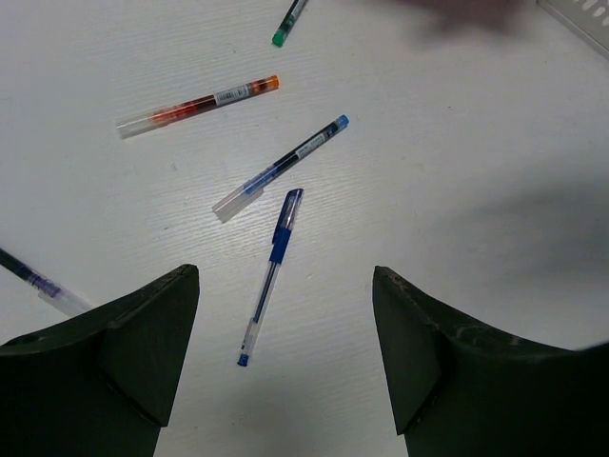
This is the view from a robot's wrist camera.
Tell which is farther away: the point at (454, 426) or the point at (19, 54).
The point at (19, 54).
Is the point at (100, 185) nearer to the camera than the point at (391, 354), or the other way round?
The point at (391, 354).
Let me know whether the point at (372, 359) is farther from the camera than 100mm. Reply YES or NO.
YES.
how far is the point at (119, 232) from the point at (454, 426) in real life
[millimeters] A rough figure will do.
289mm.
